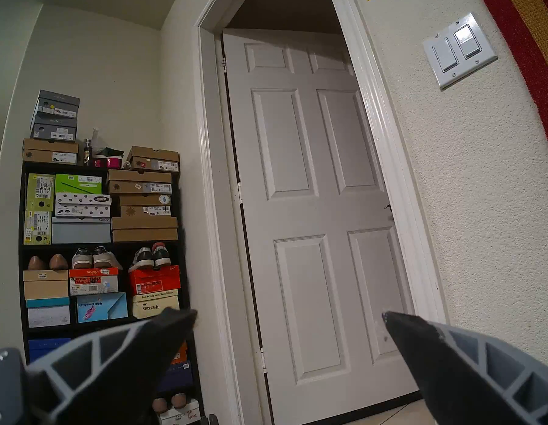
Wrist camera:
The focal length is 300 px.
**Question:** Next: depth of the white door at (325, 213) minus depth of pixel (301, 350). (Unit: metres)
**Answer:** ~0.19 metres.

**Question:** From the white door at (325, 213), how far is pixel (301, 350) (metres)?
**Answer:** ~0.61 metres.

**Question:** hey which is further back, pixel (254, 22) or pixel (346, 256)
**Answer:** Pixel (254, 22).

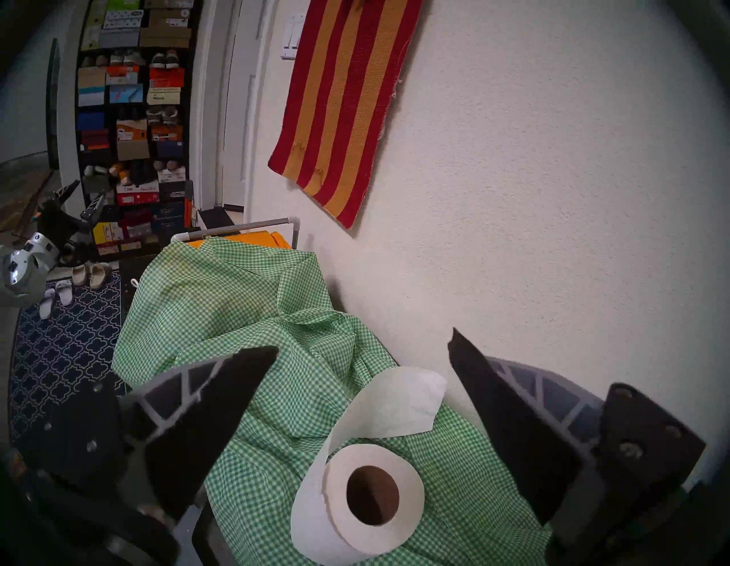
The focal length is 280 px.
**Question:** Next: depth of pixel (447, 507) minus depth of the roll at (364, 501). (Unit: metres)
**Answer:** ~0.04 metres.

**Question:** From the roll at (364, 501), how far is pixel (447, 507) (metres)?
**Answer:** ~0.11 metres.

**Question:** hey which is further back, pixel (446, 447) or pixel (555, 250)
**Answer:** Pixel (446, 447).

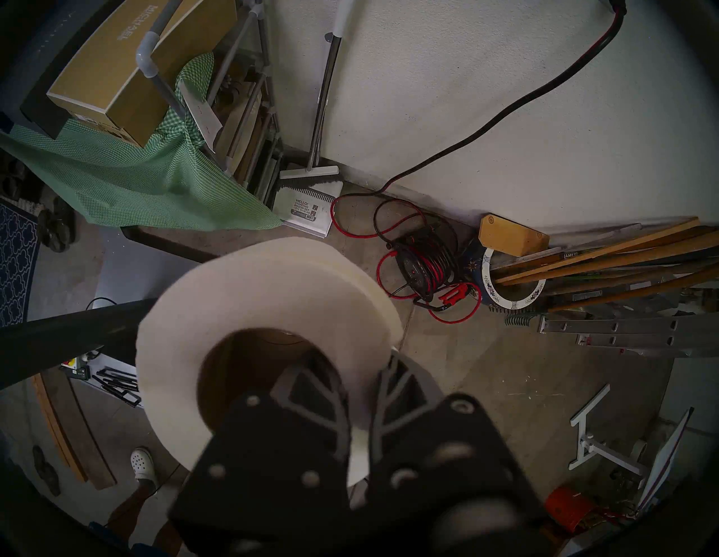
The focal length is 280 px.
**Question:** Next: depth of pixel (250, 237) minus depth of pixel (255, 156). (Unit: metres)
**Answer:** ~0.47 metres.

**Question:** From pixel (504, 190), how far is pixel (505, 71) (metres)?
**Answer:** ~0.53 metres.

**Question:** hey which is further back, pixel (504, 190) or pixel (511, 257)
**Answer:** Pixel (511, 257).

